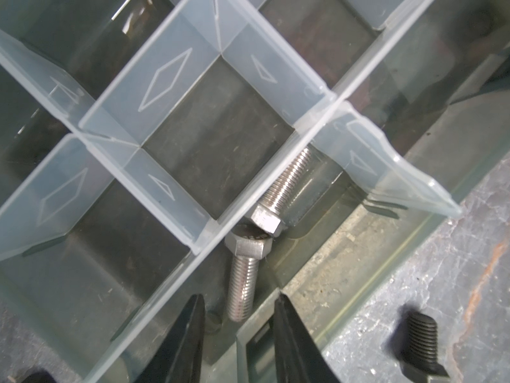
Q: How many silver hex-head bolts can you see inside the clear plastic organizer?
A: Two silver bolts.
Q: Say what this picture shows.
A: It shows a gripper's dark fingertips over a clear compartment box holding metal bolts, with a dark bolt lying on the worn surface beside it.
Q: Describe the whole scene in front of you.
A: A translucent plastic organizer with several divided compartments sits on a scuffed grey surface, and two silver hex-head bolts lie head to head in one of its sections. The dark tips of my gripper reach in from the bottom edge, close to the bolts. A dark threaded bolt lies outside the organizer at the lower right.
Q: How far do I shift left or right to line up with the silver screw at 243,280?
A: 5 mm to the right
